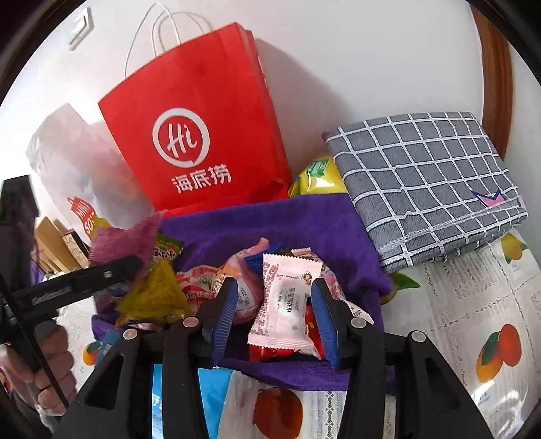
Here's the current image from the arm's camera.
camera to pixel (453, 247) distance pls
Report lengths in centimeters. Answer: Roughly 16.0 cm from the viewpoint.
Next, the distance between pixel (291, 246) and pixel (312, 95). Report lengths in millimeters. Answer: It comes to 237 mm.
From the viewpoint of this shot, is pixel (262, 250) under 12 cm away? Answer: No
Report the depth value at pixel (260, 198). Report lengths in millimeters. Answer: 286 mm from the camera.
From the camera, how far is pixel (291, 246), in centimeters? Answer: Looks like 25.0 cm.
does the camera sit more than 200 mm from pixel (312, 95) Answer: Yes
